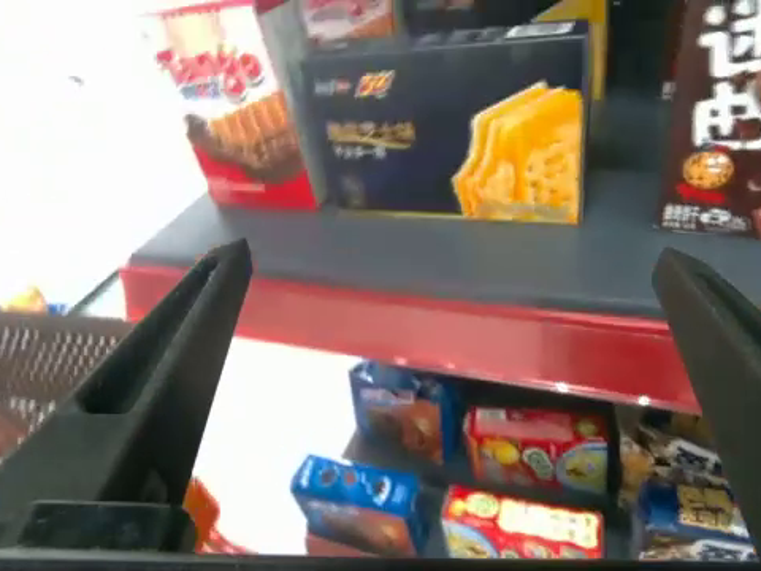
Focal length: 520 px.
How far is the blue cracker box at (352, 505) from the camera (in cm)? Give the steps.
True size ≈ 15.1 cm
Edges: (294, 494), (423, 519)
Size in pixels = √((423 - 294)² + (519 - 494)²) = 131 px
Distance = focal length · true size / size in pixels = 520 · 15.1 / 131 = 59.9 cm
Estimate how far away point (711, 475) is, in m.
0.474
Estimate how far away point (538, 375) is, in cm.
27.1
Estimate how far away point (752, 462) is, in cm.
8.6
